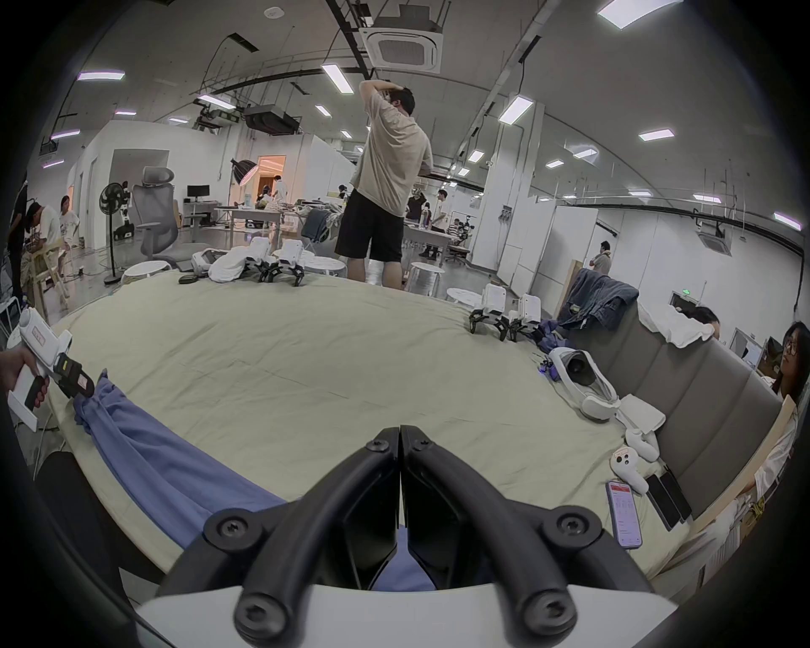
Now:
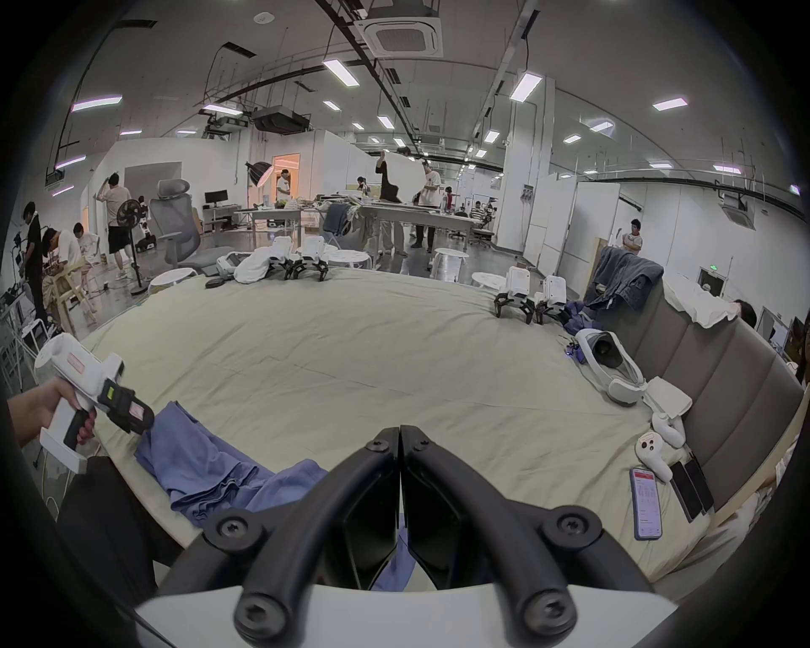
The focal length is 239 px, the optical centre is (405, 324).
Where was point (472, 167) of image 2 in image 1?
[453, 185]
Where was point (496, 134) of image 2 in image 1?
[481, 154]
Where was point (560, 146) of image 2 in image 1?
[542, 170]
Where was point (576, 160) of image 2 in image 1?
[556, 185]
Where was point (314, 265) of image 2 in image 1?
[290, 269]
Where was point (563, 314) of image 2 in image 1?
[537, 332]
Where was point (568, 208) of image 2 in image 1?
[545, 230]
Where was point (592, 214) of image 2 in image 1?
[567, 238]
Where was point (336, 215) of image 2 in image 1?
[315, 221]
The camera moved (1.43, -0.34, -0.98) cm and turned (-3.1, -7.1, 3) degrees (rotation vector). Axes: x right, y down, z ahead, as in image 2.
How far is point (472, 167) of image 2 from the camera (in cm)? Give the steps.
Same point in image 1: (453, 185)
Lens distortion: too large to triangulate
Estimated depth ≈ 590.5 cm
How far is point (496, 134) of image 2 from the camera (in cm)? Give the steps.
Same point in image 1: (481, 154)
Lens distortion: too large to triangulate
Estimated depth ≈ 502.4 cm
